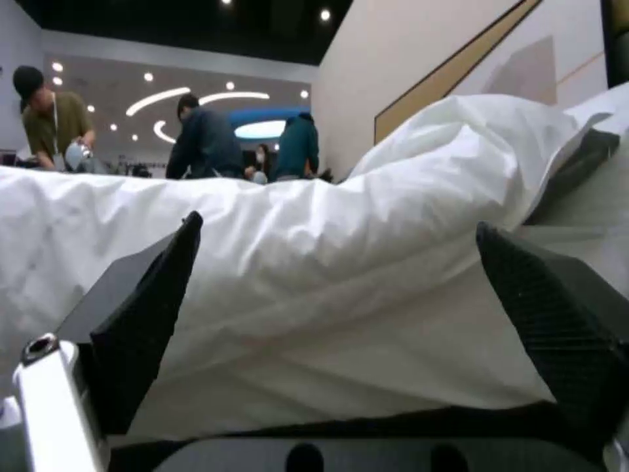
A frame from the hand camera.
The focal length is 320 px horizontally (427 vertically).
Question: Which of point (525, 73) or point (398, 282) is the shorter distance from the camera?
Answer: point (398, 282)

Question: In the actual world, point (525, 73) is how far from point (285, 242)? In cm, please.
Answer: 102.5 centimetres

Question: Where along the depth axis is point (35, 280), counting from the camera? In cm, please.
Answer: 29.7 centimetres

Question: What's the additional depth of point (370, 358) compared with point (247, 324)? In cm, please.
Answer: 7.1 centimetres

